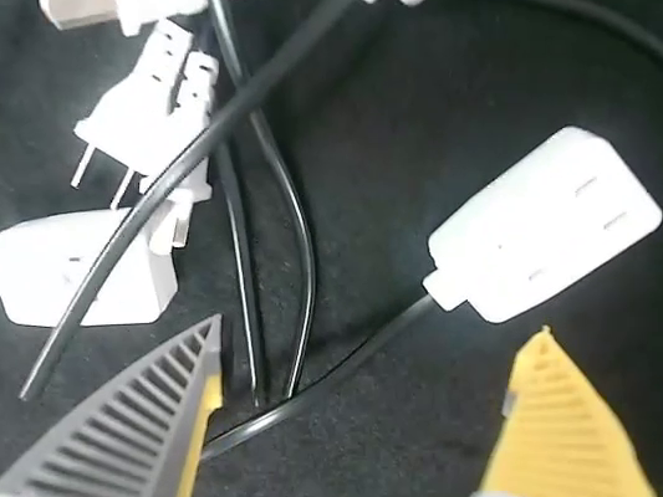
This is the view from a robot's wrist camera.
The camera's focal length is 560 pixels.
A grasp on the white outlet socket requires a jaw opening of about 3.3 cm.
